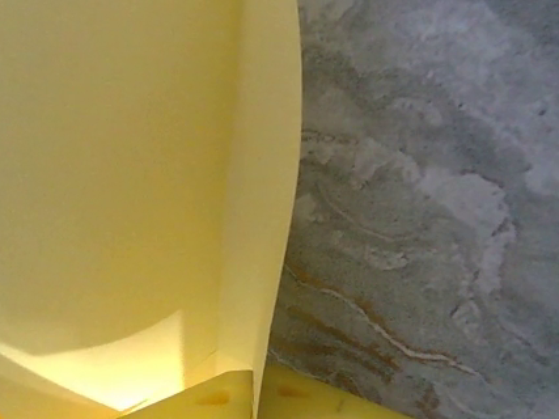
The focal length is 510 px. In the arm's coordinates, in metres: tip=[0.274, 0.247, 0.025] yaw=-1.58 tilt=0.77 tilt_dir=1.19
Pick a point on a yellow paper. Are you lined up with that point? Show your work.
Yellow paper: at (66, 64)
Going straight down, the gripper lands at: (288, 371)
Offset right in the picture ≈ -0.031 m
Offset up in the picture ≈ 0.060 m
Picture right, in the arm's axes = (cos(yaw), sin(yaw)) = (cos(-1.58), sin(-1.58)) = (-0.009, -1.000)
Picture up, in the arm's axes = (-sin(yaw), cos(yaw)) = (1.000, -0.009)
Move = offset right × picture right + offset up × picture up = -0.031 × (-0.009, -1.000) + 0.060 × (1.000, -0.009) = (0.060, 0.030) m
New position = tip + move = (0.274, 0.247) + (0.060, 0.030) = (0.334, 0.277) m
Length of the move = √(0.060² + 0.030²) = 0.067 m
Lined up (within 0.02 m)? 0.067 ≥ 0.02, so no
